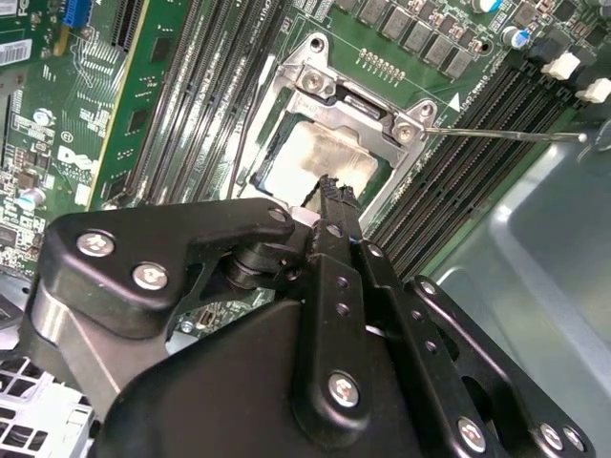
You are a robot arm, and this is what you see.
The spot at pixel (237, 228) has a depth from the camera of 0.098 m.
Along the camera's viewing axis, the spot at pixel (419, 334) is 0.087 m out.
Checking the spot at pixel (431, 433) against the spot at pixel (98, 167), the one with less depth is the spot at pixel (431, 433).
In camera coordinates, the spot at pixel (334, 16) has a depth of 0.147 m.
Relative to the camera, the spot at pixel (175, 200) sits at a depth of 0.188 m.
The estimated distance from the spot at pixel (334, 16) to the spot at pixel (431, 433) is 0.144 m.
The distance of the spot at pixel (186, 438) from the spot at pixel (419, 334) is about 0.056 m.
